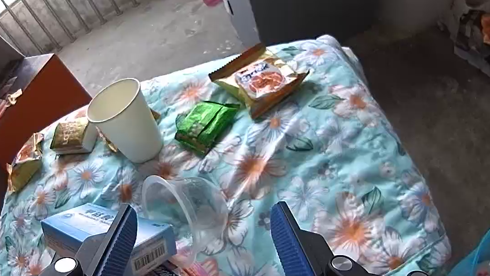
* **grip width for the green wrapper:** 7 centimetres
* **the white paper cup end-to-end length:** 10 centimetres
* **3D dist the white paper cup near x=125, y=124 to the green wrapper near x=201, y=128:** 9 centimetres
* **required jaw opening for the white paper cup:** 6 centimetres
